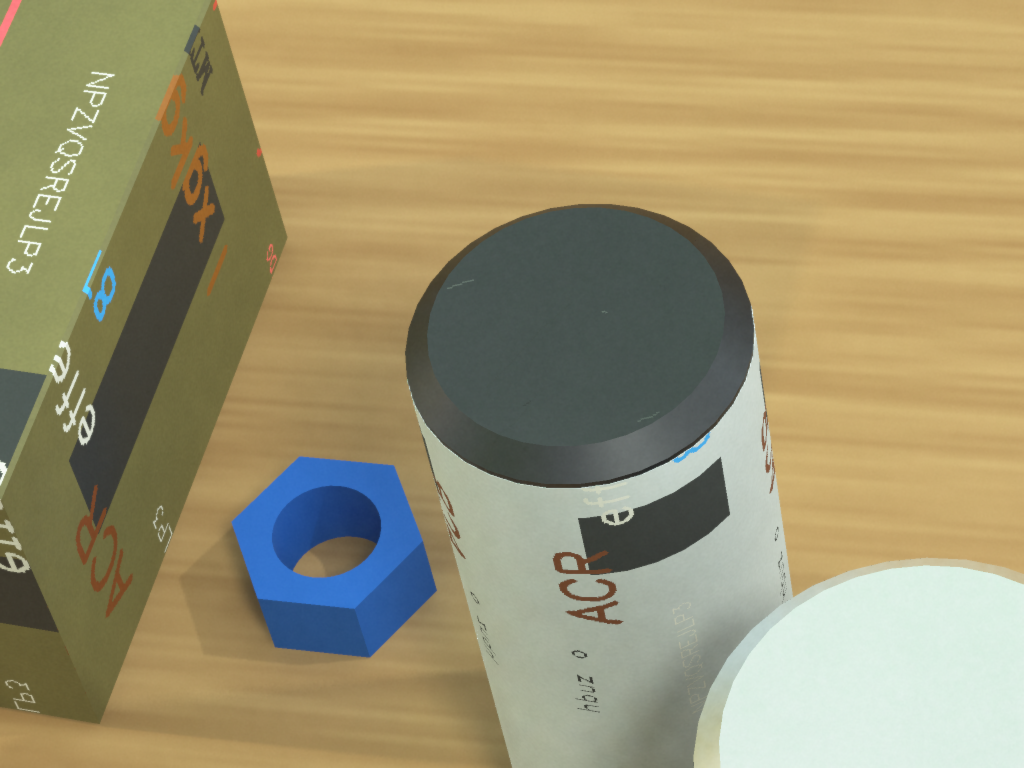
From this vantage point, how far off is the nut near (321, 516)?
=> approximately 68.9 centimeters
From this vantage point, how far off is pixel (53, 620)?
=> approximately 64.8 centimeters
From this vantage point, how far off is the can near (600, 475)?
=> approximately 53.4 centimeters
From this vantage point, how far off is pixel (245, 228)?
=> approximately 71.6 centimeters
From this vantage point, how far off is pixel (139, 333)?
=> approximately 66.9 centimeters
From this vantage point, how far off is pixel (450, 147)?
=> approximately 75.0 centimeters
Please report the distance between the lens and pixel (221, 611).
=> approximately 68.9 centimeters
